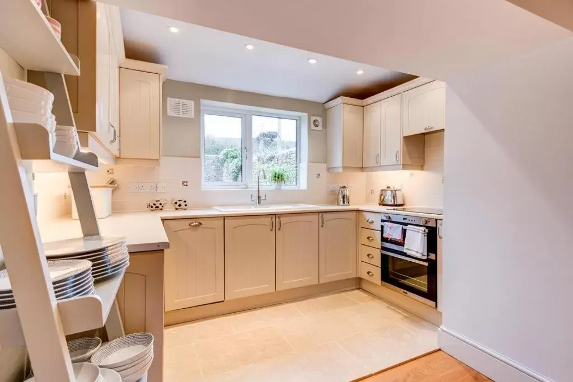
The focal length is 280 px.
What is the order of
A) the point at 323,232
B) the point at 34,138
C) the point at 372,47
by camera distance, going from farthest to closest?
the point at 323,232 → the point at 372,47 → the point at 34,138

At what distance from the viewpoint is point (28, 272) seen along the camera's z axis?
48 cm

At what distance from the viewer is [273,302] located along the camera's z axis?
2838mm

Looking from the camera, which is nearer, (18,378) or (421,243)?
(18,378)

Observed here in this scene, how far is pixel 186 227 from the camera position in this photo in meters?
2.41

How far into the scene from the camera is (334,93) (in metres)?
3.44

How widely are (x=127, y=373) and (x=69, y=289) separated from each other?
1.99 ft

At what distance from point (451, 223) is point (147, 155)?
8.08ft

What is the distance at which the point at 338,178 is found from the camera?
379 centimetres

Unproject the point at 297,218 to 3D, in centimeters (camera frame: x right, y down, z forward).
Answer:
(12, 28, 288)

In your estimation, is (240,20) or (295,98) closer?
(240,20)

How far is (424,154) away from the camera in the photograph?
10.1 ft

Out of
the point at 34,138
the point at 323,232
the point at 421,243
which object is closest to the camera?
the point at 34,138

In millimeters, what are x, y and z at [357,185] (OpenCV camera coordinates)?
(969, -77, 3857)

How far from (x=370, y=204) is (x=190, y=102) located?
2442mm

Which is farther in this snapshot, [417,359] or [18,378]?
[417,359]

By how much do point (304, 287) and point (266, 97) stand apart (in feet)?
7.31

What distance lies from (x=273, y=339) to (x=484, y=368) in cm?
138

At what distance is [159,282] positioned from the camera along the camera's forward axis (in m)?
1.27

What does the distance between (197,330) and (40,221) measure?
138cm

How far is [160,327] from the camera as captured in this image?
1273 mm

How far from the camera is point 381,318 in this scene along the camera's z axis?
8.23ft

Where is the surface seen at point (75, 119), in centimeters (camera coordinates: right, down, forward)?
(-88, -30, 118)
